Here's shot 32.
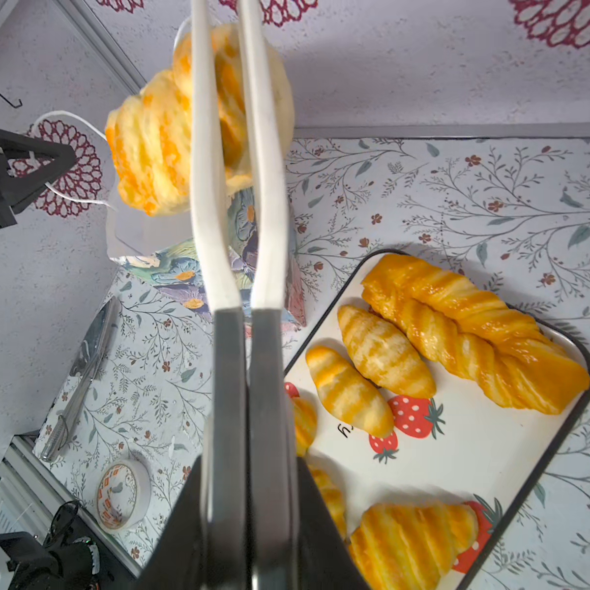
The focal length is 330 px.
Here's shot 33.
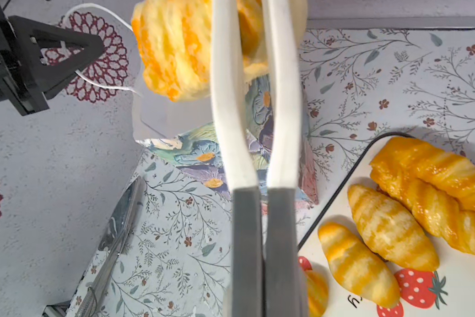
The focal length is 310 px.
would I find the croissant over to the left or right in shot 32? Right
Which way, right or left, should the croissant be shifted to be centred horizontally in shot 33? Left
